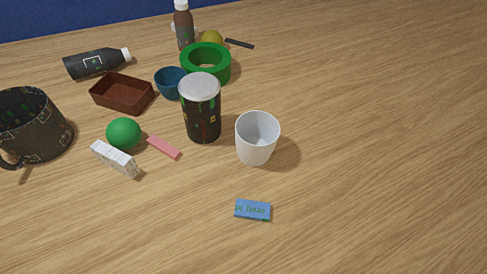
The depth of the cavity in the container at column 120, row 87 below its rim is 1.2 inches.
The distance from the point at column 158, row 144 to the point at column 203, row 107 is 5.0 inches.
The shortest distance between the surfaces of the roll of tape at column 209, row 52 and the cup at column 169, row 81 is 0.2 inches.
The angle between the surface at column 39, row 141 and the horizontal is 90 degrees.
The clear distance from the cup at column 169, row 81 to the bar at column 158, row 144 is 3.6 inches.
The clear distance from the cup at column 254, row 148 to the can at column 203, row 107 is 1.4 inches.
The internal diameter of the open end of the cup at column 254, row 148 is 2.8 inches.
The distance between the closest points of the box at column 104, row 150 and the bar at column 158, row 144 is 1.9 inches.
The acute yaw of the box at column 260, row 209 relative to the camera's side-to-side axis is 7 degrees.
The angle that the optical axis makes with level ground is 53 degrees.
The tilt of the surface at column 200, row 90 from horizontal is 0 degrees.
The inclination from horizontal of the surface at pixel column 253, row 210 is 0 degrees.
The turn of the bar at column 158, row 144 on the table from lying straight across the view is 32 degrees.
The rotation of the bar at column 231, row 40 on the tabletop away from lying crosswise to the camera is 21 degrees.
